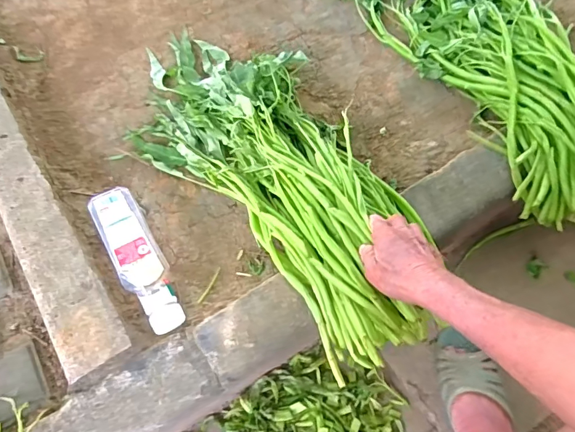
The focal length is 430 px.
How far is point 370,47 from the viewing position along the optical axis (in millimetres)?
747

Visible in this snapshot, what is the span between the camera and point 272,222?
0.551m

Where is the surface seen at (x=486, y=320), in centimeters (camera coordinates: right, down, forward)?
(14.9, 7.8, 31.9)

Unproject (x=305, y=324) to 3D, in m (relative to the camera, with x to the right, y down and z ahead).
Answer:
(0.022, 0.133, 0.525)

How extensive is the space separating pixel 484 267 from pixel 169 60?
24.79 inches

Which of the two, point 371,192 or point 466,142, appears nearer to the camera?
point 371,192

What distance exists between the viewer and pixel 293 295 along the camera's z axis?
53.9 centimetres

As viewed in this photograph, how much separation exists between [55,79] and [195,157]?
34.3cm

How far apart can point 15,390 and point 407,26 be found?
0.803 meters

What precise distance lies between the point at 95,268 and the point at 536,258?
0.659 metres

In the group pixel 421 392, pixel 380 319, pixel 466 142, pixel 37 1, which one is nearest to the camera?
pixel 380 319

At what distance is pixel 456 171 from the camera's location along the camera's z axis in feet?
1.995

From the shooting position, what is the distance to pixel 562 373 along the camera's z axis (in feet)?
0.870

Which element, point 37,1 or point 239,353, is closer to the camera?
point 239,353

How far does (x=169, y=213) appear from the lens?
2.042ft

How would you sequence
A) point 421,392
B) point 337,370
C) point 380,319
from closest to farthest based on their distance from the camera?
1. point 380,319
2. point 337,370
3. point 421,392

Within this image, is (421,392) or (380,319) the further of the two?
(421,392)

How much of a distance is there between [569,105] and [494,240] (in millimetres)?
225

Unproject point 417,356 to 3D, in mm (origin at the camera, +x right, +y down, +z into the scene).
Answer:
(188, 203, 617)

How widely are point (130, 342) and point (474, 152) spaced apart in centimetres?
53.5

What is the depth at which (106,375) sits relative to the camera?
50.5 centimetres

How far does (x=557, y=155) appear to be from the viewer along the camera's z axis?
0.566m

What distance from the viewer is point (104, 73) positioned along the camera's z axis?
75.5 centimetres
